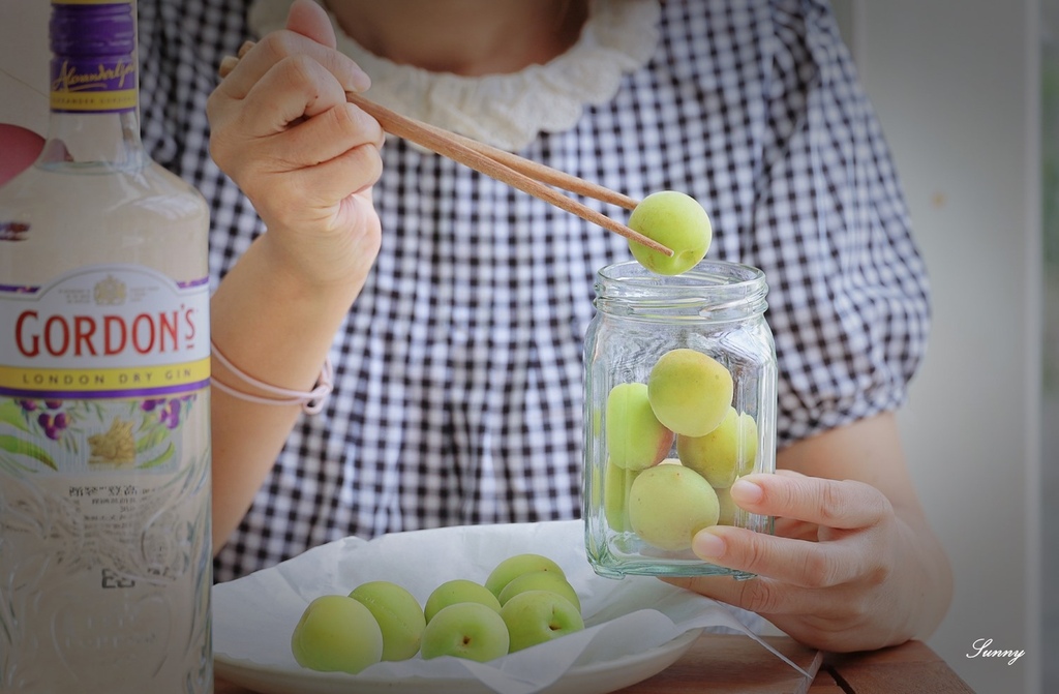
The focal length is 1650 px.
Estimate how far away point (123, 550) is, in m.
0.578
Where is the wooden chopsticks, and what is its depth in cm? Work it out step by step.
Location: (495, 166)
Edges: (225, 57), (670, 251)
Size in the image = sqrt((670 - 225)**2 + (251 - 57)**2) = 485 px
Physical size ~ 19.2 cm
Depth = focal length * physical size / size in the image = 1650 * 19.2 / 485 = 65.3 cm
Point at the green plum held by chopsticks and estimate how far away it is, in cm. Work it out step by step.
Location: (670, 231)
Edges: (658, 191), (685, 271)
Size in the image = sqrt((685 - 658)**2 + (271 - 191)**2) = 84 px
Physical size ~ 3.4 cm
Depth = focal length * physical size / size in the image = 1650 * 3.4 / 84 = 66.8 cm
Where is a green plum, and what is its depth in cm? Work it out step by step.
Location: (337, 636)
Edges: (293, 634), (382, 638)
Size in the image = sqrt((382 - 293)**2 + (638 - 634)**2) = 89 px
Physical size ~ 3.5 cm
Depth = focal length * physical size / size in the image = 1650 * 3.5 / 89 = 64.9 cm
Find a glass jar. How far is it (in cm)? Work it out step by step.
Location: (674, 414)
Edges: (649, 574), (700, 263)
Size in the image = sqrt((700 - 649)**2 + (574 - 263)**2) = 315 px
Physical size ~ 13.2 cm
Depth = focal length * physical size / size in the image = 1650 * 13.2 / 315 = 69.1 cm
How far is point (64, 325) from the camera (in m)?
0.564
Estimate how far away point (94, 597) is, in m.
0.579
